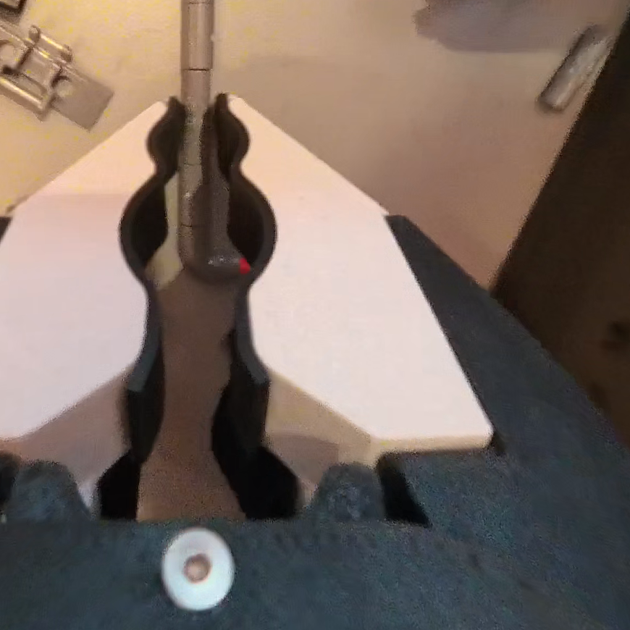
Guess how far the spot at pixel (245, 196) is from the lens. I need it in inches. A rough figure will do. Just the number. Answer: 4
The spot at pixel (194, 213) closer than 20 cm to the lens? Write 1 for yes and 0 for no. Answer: 1
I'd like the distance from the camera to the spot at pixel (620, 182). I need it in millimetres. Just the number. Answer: 176
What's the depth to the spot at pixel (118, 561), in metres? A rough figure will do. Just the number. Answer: 0.05
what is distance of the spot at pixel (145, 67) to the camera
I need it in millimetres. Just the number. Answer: 134
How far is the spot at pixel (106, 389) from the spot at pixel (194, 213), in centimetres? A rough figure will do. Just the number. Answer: 9
